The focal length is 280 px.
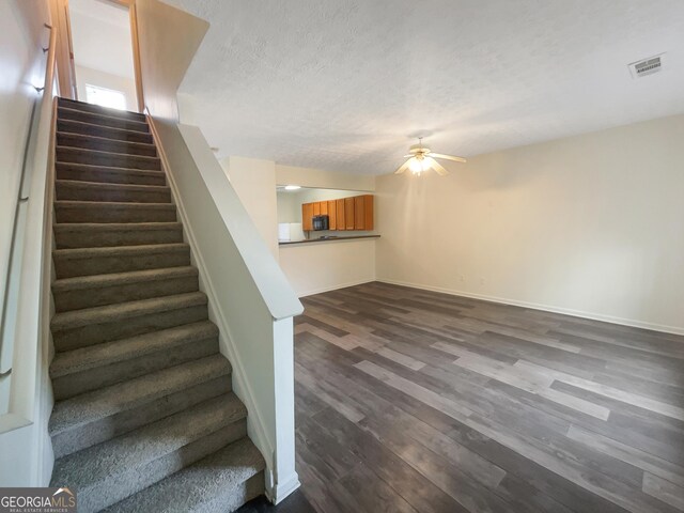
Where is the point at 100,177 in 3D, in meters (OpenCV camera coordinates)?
(-2.14, -0.70, 2.50)

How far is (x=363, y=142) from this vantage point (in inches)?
152

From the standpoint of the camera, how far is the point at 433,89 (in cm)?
239

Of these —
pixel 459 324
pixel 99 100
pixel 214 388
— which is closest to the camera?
pixel 214 388

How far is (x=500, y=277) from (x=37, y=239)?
201 inches

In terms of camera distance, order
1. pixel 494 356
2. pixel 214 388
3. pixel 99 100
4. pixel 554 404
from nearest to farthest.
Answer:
1. pixel 214 388
2. pixel 554 404
3. pixel 494 356
4. pixel 99 100

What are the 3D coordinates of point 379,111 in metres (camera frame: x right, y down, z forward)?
(0.38, -1.47, 2.86)

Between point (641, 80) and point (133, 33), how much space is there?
21.2 ft

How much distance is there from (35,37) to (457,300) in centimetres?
561

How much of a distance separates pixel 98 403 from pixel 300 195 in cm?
770

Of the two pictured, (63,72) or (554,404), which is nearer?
(554,404)

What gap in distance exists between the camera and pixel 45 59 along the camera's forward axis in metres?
2.47

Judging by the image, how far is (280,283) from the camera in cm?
138

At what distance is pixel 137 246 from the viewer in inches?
82.8

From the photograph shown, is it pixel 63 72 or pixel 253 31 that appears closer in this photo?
pixel 253 31

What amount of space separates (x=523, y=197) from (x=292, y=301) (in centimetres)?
425

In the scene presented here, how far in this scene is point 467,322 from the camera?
3.74m

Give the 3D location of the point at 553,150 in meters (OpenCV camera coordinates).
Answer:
(2.91, -1.47, 3.88)

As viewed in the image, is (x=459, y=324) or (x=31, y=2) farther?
(x=459, y=324)

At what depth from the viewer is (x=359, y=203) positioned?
6.27 metres

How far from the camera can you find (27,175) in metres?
1.44

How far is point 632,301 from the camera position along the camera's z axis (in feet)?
11.3

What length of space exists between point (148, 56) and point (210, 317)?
3.68 metres
